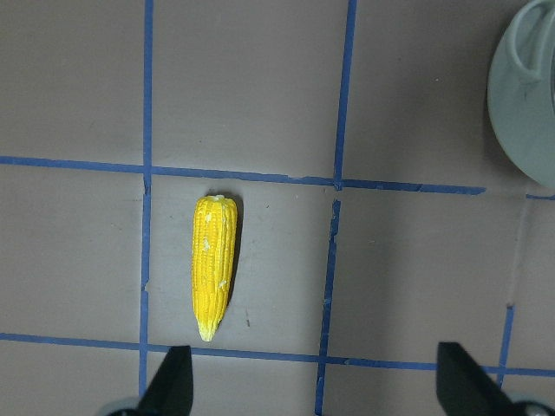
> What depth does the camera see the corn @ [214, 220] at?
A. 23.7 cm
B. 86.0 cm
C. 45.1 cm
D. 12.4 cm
C. 45.1 cm
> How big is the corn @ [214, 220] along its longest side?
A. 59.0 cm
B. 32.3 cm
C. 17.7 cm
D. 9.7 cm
C. 17.7 cm
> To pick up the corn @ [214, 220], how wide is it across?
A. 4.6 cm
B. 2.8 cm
A. 4.6 cm
